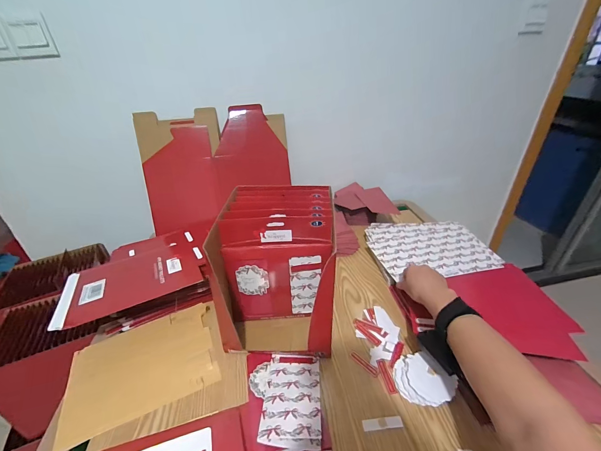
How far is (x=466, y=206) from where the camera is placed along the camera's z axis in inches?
47.48

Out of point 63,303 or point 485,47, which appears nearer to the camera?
point 63,303

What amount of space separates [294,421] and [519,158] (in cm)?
117.5

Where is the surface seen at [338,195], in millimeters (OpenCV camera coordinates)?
(130, -106, 967)

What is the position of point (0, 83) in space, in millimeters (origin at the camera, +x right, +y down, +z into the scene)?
(-721, -341, 670)

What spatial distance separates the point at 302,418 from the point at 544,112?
119.4 centimetres

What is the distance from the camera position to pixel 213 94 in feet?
4.005

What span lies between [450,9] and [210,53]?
918 millimetres

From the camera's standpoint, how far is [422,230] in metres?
0.743

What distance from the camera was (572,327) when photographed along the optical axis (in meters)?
0.489

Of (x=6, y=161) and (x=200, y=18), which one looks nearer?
(x=6, y=161)

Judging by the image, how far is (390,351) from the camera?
0.508 metres

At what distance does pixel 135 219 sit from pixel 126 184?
128 mm

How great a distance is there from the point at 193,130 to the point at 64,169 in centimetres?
43.8

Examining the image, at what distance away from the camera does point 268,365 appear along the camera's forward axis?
481 mm

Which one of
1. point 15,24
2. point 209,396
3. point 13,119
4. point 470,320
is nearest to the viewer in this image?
point 470,320

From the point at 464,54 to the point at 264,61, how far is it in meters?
0.815

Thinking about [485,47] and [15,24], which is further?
[485,47]

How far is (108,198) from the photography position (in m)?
0.963

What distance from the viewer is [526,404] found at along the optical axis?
0.873 feet

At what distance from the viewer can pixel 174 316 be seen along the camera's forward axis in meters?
0.585

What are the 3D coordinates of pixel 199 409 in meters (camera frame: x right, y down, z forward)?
(-0.159, 0.288, 0.437)

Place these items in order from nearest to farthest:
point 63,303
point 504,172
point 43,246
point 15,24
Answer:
point 63,303 < point 15,24 < point 43,246 < point 504,172
